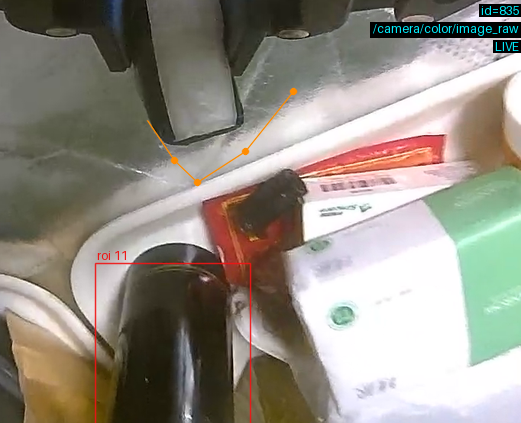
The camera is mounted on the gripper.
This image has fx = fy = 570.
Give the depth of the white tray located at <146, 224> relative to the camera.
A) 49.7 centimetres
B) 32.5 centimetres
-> B
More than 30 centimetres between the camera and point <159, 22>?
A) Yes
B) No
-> B
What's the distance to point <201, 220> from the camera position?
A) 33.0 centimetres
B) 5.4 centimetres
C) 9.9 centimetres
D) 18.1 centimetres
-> A
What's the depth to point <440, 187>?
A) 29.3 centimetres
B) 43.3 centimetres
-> A
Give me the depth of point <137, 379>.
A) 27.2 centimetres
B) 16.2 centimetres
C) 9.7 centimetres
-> A
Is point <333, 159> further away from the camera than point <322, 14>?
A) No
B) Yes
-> B
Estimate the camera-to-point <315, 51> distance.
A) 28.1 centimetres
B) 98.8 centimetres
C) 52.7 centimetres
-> A
